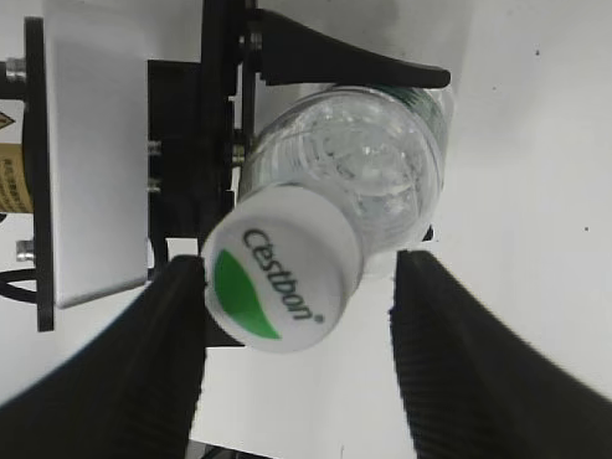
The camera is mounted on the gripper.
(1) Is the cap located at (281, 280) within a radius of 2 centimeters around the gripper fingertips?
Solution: Yep
